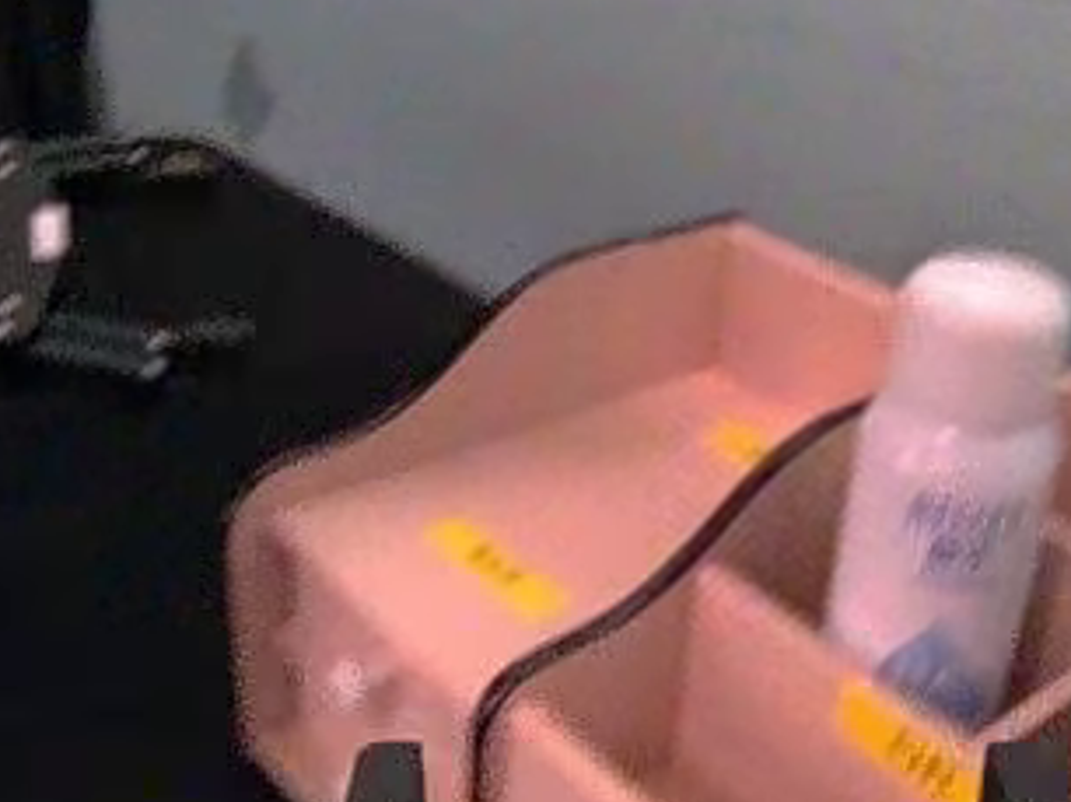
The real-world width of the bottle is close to 41 mm.
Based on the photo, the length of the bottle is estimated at 100 mm.
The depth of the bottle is 286 mm.
